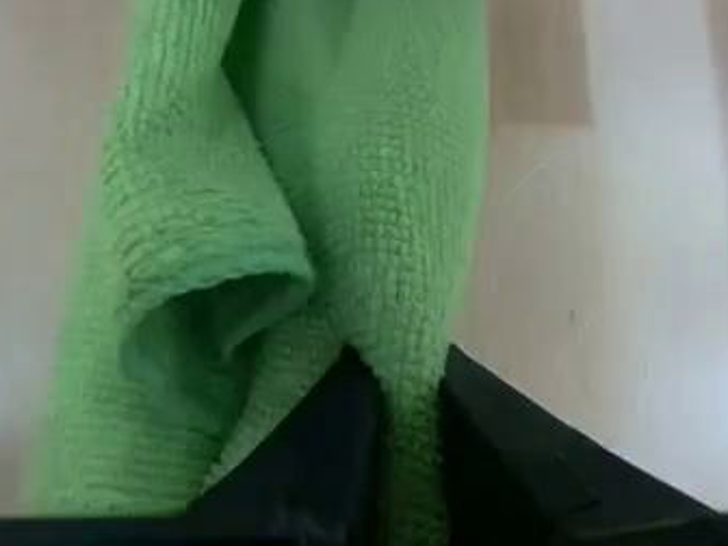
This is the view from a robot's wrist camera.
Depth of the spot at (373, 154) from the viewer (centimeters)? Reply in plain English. The depth of the spot at (373, 154) is 11 cm.
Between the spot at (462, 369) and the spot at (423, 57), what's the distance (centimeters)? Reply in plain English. Straight-line distance, the spot at (462, 369) to the spot at (423, 57): 5 cm.
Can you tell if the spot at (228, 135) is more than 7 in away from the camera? no
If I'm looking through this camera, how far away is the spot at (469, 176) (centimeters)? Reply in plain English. From where the picture was taken, the spot at (469, 176) is about 11 cm away.
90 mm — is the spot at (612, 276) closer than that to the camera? no
